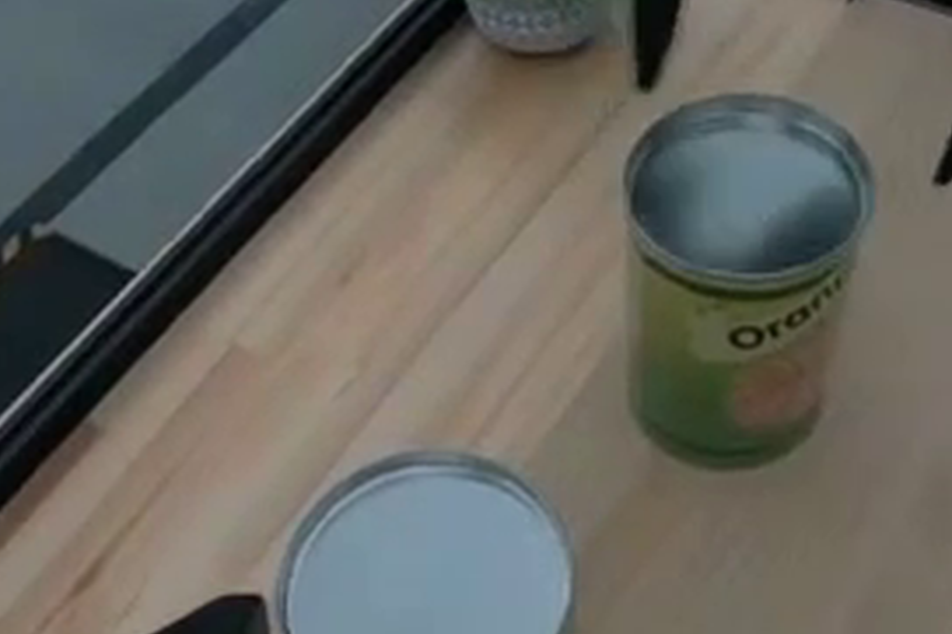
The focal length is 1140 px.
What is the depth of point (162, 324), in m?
0.604
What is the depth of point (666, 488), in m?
0.371
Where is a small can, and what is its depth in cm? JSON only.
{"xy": [743, 169], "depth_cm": 30.3}
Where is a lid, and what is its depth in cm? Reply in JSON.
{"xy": [425, 572], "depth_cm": 26.0}
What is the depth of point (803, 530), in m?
0.359
